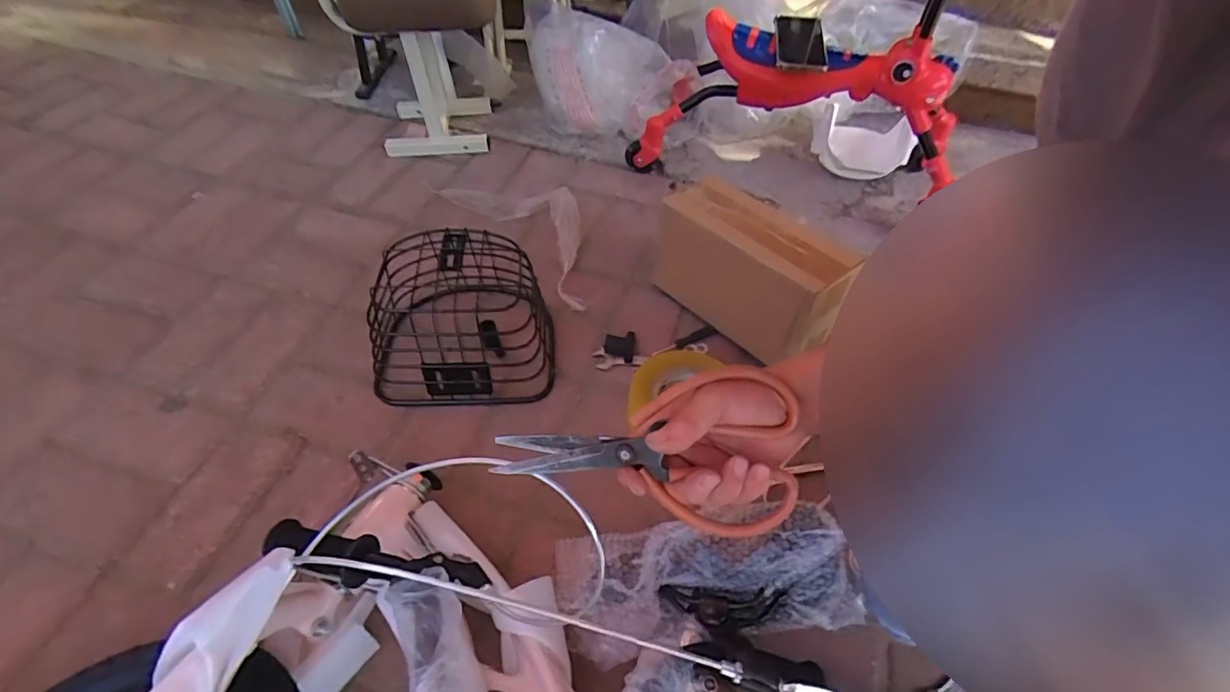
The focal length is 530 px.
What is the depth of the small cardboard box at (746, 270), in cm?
74.6
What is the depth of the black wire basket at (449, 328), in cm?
71.4
